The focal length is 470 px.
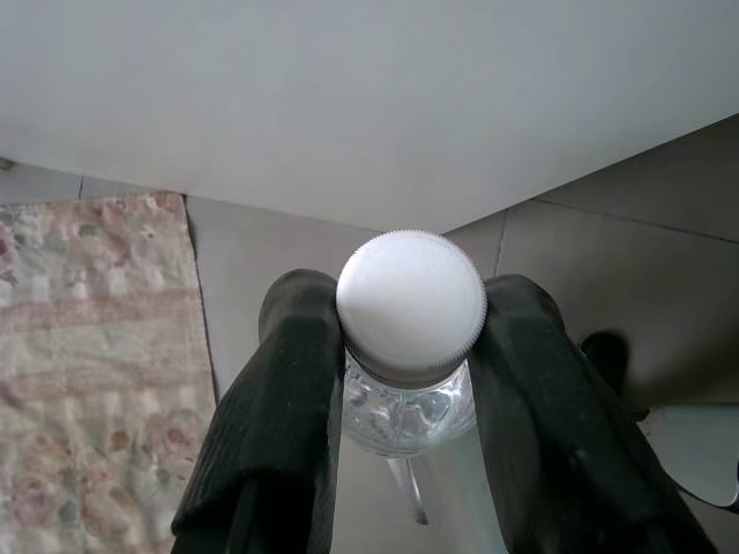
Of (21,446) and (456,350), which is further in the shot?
(21,446)

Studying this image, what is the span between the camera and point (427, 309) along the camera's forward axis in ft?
0.268

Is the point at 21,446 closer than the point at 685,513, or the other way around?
the point at 685,513

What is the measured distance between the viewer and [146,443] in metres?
0.635

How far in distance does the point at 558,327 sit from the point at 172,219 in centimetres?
64.1

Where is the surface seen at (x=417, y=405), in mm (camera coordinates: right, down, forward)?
(11, 32, 114)

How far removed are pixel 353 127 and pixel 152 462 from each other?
59.4 centimetres

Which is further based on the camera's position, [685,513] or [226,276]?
[226,276]

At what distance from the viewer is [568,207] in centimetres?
64.8

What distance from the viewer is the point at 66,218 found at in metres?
0.629

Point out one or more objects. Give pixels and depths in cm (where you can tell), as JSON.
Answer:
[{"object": "patterned rug", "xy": [92, 323], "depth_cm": 63.3}, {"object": "tiled floor", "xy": [599, 253]}, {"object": "clear bottle", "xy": [408, 405]}]

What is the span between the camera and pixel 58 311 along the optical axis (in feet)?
2.069

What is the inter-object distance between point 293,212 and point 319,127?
384mm

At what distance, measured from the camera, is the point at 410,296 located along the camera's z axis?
0.270 feet

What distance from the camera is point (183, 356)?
2.094ft

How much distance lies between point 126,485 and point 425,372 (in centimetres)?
70.3

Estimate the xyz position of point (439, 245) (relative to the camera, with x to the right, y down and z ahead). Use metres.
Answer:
(0.012, -0.006, 0.085)

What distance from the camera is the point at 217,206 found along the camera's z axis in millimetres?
639
